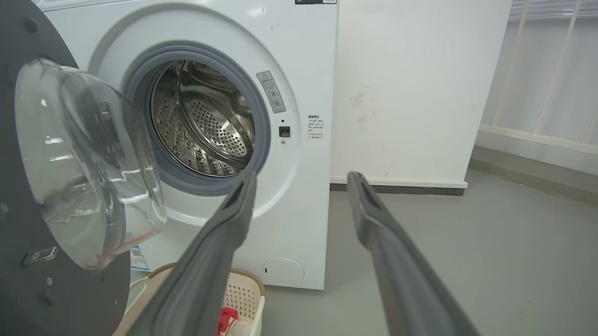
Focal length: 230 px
[request] How far back from the lens is the washing machine at (299, 69)? In centimeters, please. Format: JSON
[reply] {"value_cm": 41.3}
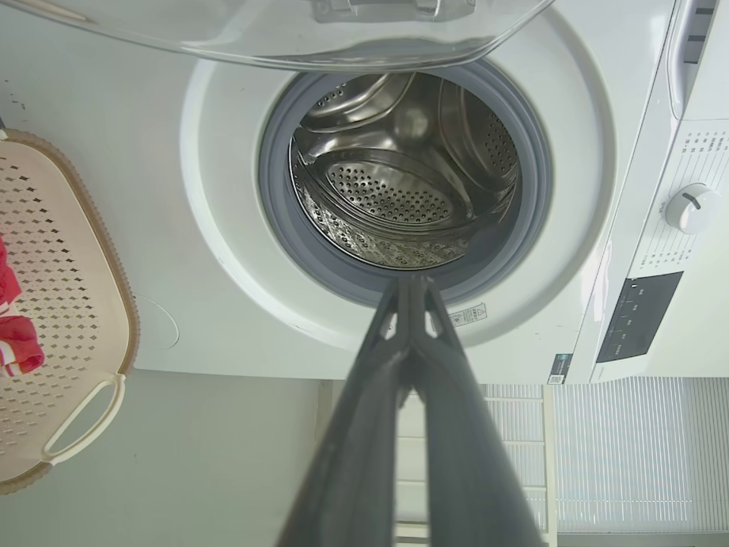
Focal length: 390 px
[request] How far back from the lens is the grey gasket at (539, 190)? In centimeters, please. Format: JSON
[reply] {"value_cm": 43.4}
